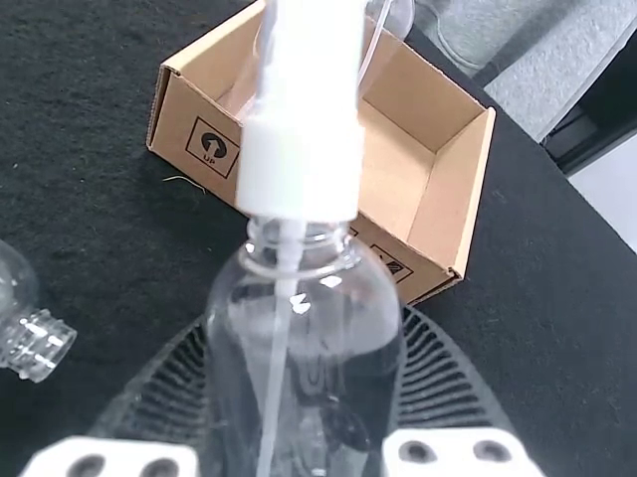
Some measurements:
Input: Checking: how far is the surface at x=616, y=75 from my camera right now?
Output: 34.6 in
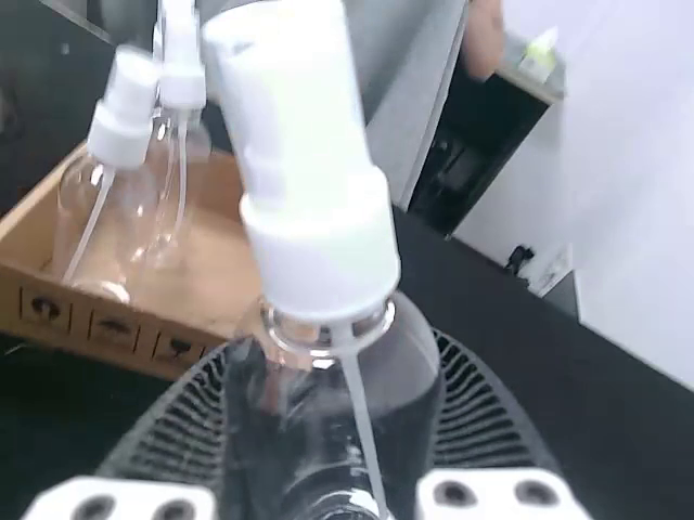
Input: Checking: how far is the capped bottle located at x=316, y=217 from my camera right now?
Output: 2.9 in
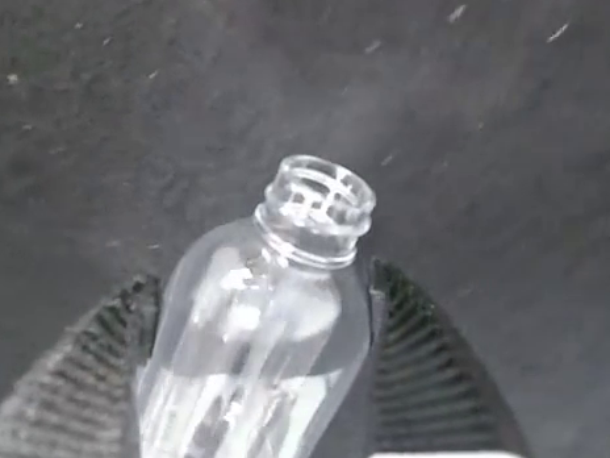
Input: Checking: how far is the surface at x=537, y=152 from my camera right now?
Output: 5.8 in
